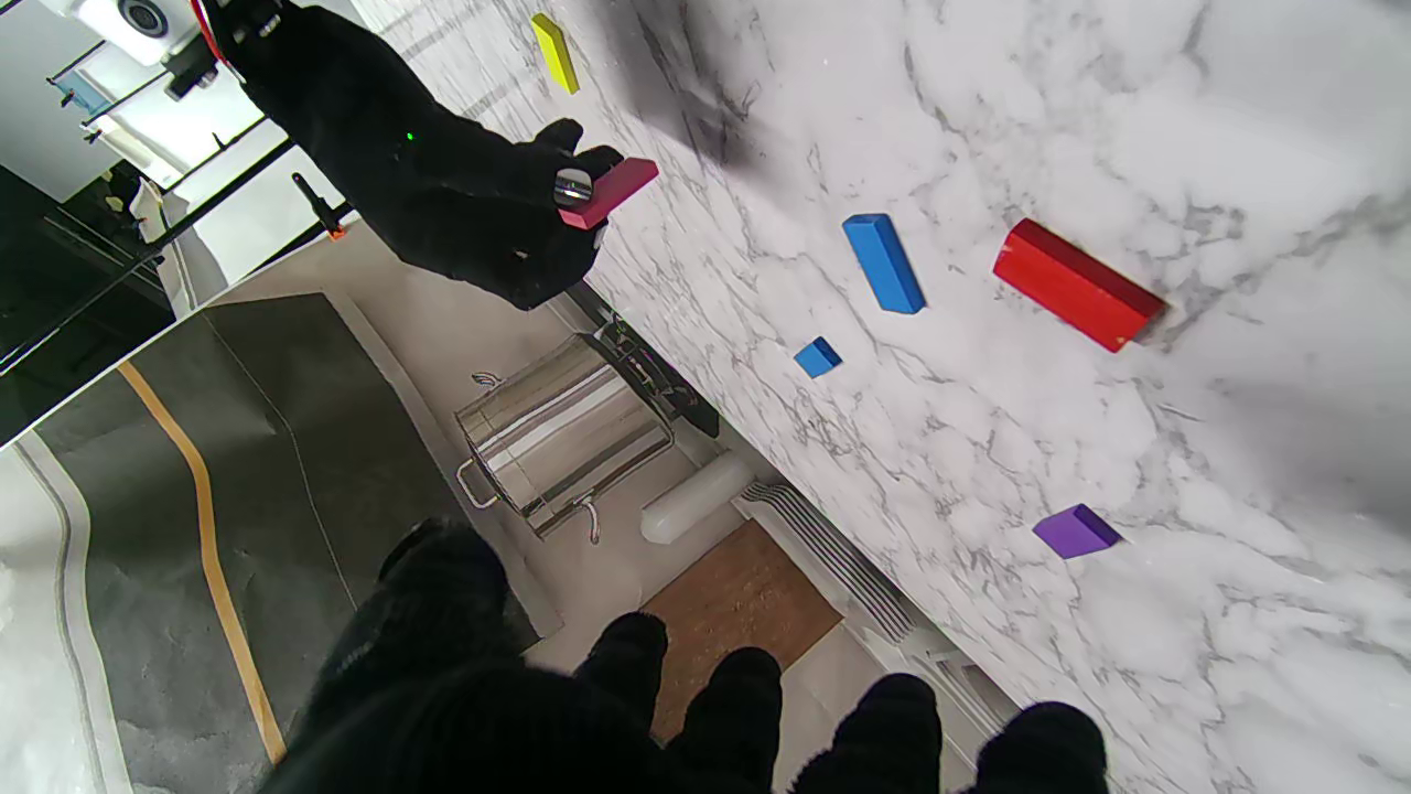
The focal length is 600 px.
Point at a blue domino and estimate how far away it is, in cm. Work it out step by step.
Pixel: (869, 229)
Opposite edges: (862, 214), (910, 313)
Apparent size = √((910 − 862)² + (313 − 214)²) = 110 px
True size ≈ 4.5 cm
Depth = focal length × true size / apparent size = 600 × 4.5 / 110 = 24.5 cm
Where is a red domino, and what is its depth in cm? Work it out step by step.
Pixel: (1045, 268)
Opposite edges: (1004, 244), (1141, 328)
Apparent size = √((1141 − 1004)² + (328 − 244)²) = 161 px
True size ≈ 4.3 cm
Depth = focal length × true size / apparent size = 600 × 4.3 / 161 = 16.0 cm
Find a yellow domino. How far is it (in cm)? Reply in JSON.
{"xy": [551, 36], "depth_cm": 34.5}
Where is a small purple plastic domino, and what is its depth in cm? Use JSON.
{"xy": [1075, 533], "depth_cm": 26.0}
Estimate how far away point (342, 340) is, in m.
1.023
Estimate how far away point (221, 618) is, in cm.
76.4
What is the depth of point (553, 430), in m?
0.880
